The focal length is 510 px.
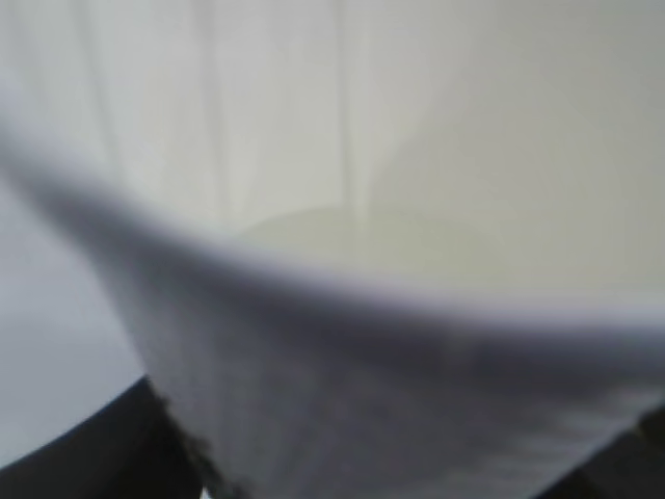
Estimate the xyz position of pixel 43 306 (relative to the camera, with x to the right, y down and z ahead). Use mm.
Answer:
(-206, 50, 362)

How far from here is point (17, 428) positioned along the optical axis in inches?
11.54

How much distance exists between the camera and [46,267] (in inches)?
15.27

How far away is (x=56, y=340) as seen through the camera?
34.3cm

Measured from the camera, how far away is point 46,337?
1.125 ft

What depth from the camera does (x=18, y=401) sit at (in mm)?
306

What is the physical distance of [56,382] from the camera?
12.60 inches

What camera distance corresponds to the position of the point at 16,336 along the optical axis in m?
0.340

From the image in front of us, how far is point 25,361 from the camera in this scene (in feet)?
1.072

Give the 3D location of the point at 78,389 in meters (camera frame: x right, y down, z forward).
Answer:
(-0.160, 0.096, 0.319)

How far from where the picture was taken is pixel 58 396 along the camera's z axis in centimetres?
31.3
